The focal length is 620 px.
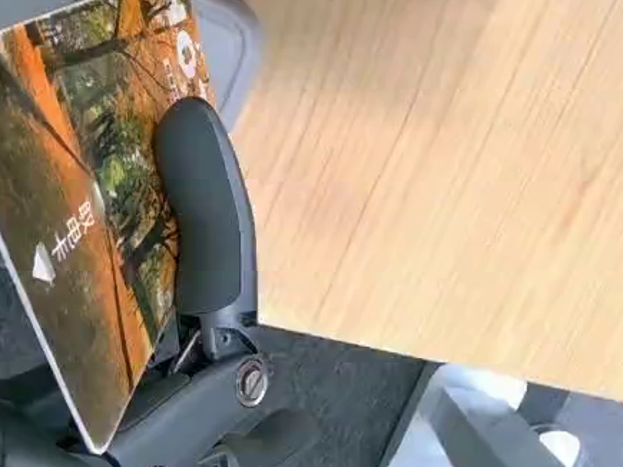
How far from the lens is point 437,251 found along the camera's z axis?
0.804ft

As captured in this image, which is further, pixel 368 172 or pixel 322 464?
pixel 322 464

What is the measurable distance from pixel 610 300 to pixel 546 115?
0.105m

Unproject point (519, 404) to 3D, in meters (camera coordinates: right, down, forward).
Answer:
(0.413, 0.348, 1.348)

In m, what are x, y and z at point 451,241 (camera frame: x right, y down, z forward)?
(0.052, 0.003, 0.247)

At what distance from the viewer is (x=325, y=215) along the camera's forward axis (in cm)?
21.4

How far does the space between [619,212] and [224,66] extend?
202mm

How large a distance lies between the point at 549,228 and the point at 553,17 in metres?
0.083

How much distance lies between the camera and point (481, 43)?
0.224 meters

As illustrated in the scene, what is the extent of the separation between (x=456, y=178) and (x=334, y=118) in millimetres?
59

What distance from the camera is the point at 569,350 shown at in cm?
30.5

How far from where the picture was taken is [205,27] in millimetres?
156

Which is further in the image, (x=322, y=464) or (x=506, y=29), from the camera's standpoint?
(x=322, y=464)

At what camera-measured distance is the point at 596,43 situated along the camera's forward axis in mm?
251

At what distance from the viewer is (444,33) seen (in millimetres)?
215

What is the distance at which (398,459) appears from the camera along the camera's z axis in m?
1.185

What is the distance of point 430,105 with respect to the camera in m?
0.221

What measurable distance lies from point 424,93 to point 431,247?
58 millimetres

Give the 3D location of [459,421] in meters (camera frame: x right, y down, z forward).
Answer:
(0.252, 0.331, 1.147)

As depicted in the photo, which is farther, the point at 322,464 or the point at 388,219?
the point at 322,464
